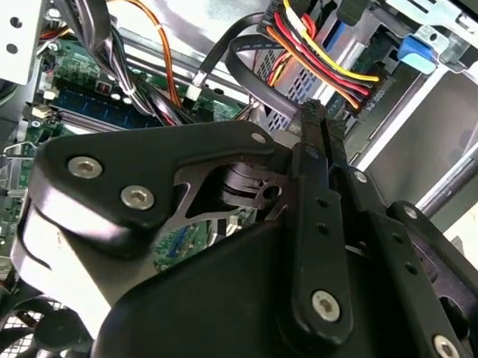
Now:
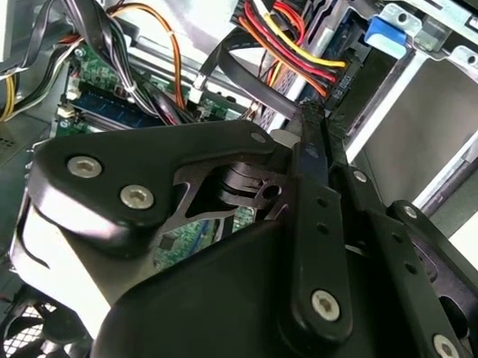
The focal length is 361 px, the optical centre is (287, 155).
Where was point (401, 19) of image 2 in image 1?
[432, 38]
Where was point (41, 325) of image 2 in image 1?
[30, 335]
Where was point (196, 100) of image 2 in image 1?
[195, 98]
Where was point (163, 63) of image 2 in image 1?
[146, 56]
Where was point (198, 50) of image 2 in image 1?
[183, 41]
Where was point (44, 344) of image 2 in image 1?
[38, 353]
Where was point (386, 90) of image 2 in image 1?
[407, 99]
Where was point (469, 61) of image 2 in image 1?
out of view
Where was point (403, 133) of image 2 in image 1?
hidden
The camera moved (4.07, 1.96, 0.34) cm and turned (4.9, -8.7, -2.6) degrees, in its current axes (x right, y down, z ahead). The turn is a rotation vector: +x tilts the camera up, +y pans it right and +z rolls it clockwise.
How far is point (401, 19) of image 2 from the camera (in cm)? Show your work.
Same point in image 1: (432, 38)
Lens distortion: small
With the camera's turn undone = (432, 38) rotated by (-4.9, 8.7, 2.6) degrees = (501, 72)
Disparity in x = 501 - 401 = 100 px
Pixels from centre = 501 - 287 = 214 px
Depth = (focal length * move right - pixels from centre * move ahead) / disparity = (361 * 4.07 - 214 * 0.34) / 100 = (1469.27 - 72.76) / 100 = 1396.51 / 100 = 14.0 cm
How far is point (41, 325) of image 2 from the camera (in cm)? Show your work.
Same point in image 1: (30, 335)
Lens distortion: small
With the camera's turn undone = (30, 335) rotated by (-4.9, 8.7, 2.6) degrees = (88, 346)
Disparity in x = 88 - 41 = 47 px
Pixels from centre = 88 - 287 = -199 px
Depth = (focal length * move right - pixels from centre * move ahead) / disparity = (361 * 4.07 - (-199) * 0.34) / 47 = (1469.27 - (-67.66)) / 47 = 1536.93 / 47 = 32.7 cm
